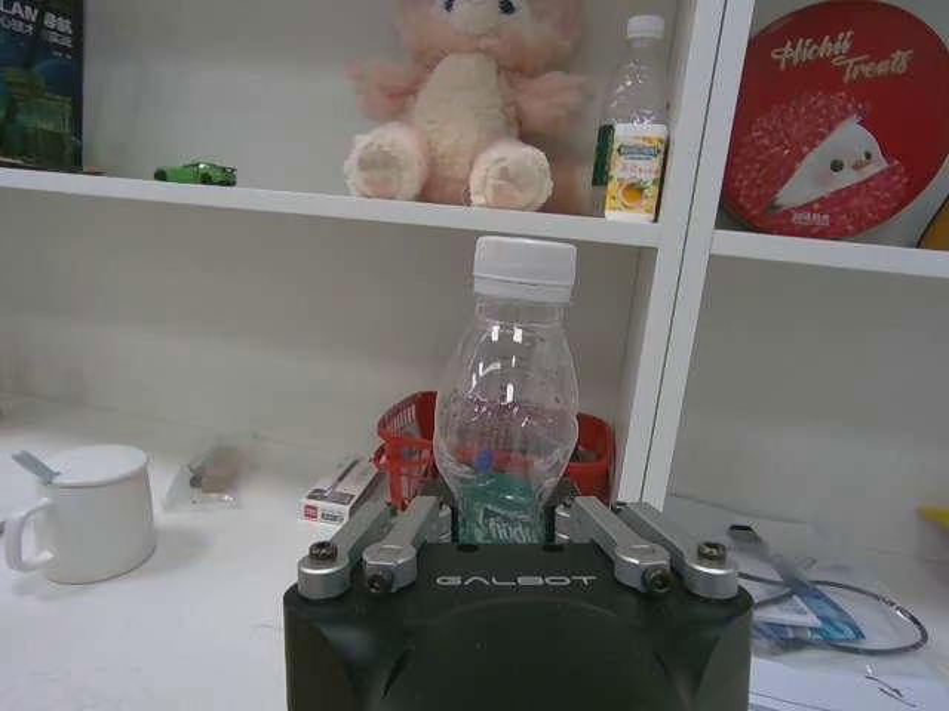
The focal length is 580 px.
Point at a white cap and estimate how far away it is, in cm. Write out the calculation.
Location: (644, 25)
Edge pixels: (627, 26), (664, 27)
Size in the image = √((664 − 627)² + (27 − 26)²) = 37 px
Real size ≈ 3.2 cm
Distance = focal length × real size ÷ size in the image = 580 × 3.2 ÷ 37 = 50.2 cm
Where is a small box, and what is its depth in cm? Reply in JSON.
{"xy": [331, 502], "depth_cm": 63.2}
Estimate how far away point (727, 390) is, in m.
0.69
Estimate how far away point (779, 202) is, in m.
0.56
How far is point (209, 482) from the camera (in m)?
0.67
